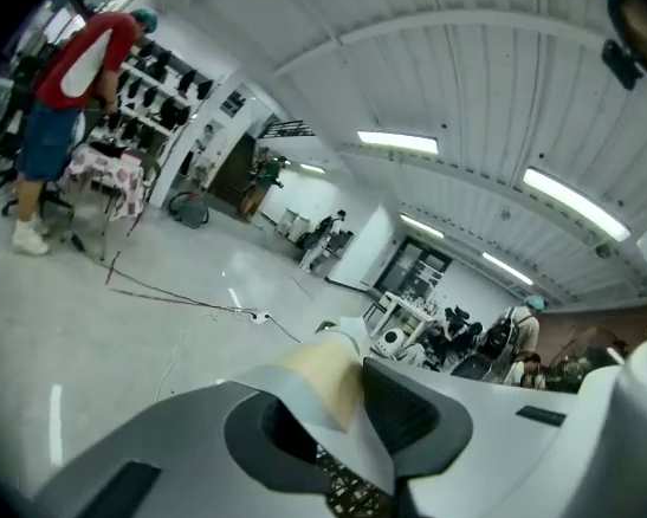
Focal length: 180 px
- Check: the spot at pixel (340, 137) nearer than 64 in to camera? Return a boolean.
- false
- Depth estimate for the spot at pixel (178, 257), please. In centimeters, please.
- 172.4 cm
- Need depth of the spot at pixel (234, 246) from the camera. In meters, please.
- 3.114 m
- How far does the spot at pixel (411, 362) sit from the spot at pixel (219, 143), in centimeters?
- 659.8 cm
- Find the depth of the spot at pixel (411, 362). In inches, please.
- 73.5 in
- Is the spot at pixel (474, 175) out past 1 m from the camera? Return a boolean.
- true
